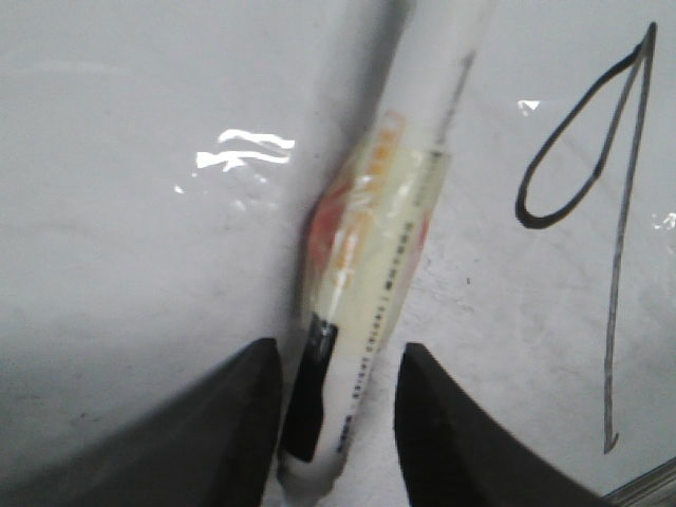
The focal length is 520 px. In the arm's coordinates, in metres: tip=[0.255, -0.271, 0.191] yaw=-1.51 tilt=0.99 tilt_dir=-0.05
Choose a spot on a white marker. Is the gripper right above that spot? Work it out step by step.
White marker: pixel (369, 297)
Spot straight below the gripper: (336, 380)
Offset right in the image ~ 0.003 m
Offset up in the image ~ 0.010 m
Image right, in the arm's axes = (cos(yaw), sin(yaw)) = (cos(-1.51), sin(-1.51)) = (0.061, -0.998)
Image up, in the arm's axes = (-sin(yaw), cos(yaw)) = (0.998, 0.061)
Move = offset right * image right + offset up * image up = 0.003 * (0.061, -0.998) + 0.010 * (0.998, 0.061) = (0.010, -0.002) m
Target = tip + move = (0.255, -0.271) + (0.010, -0.002) = (0.265, -0.273) m
Distance to move = sqrt(0.010**2 + (-0.002)**2) = 0.010 m
Lined up (within 0.02 m)? 0.010 < 0.02, so yes
